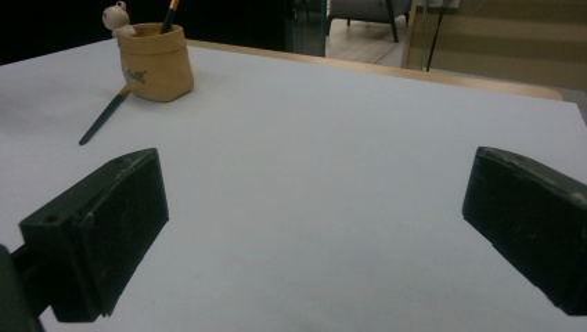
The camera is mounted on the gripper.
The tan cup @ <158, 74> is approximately 79 millimeters in width.
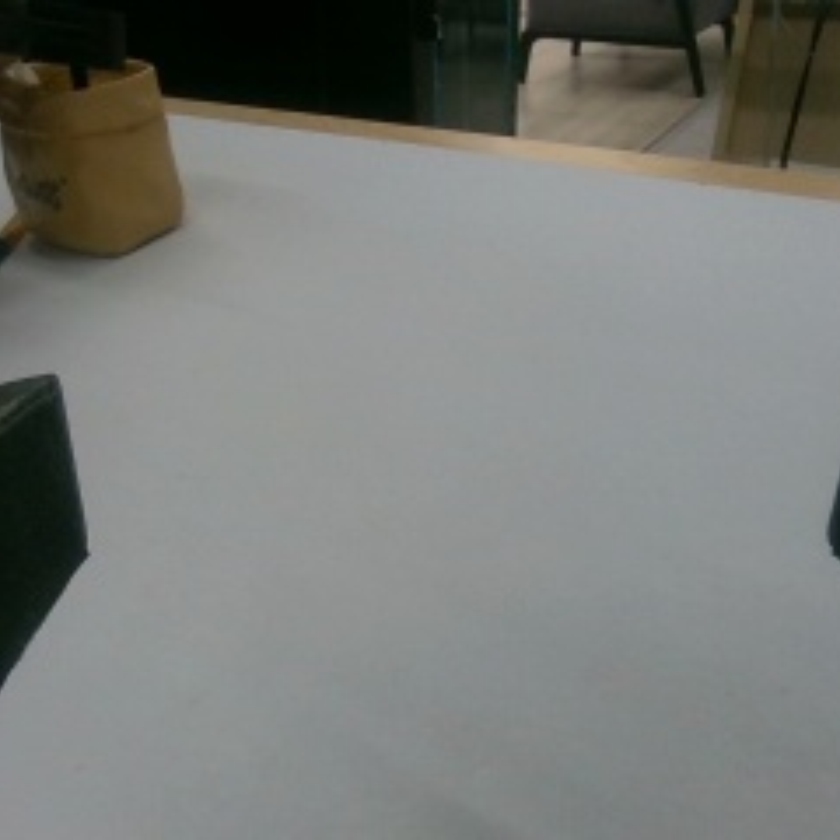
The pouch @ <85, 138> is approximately 79 millimeters in width.
